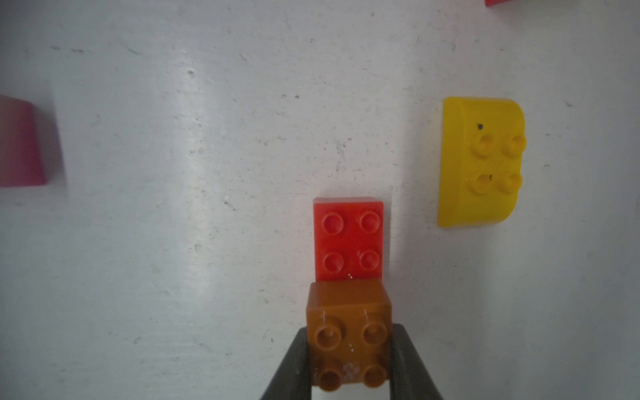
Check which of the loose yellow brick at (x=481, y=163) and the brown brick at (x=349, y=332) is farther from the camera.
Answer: The loose yellow brick.
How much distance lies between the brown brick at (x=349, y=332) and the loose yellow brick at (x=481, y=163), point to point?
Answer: Around 92 mm.
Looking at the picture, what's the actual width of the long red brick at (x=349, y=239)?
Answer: Around 30 mm.
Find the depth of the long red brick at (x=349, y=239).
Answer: Around 96 mm.
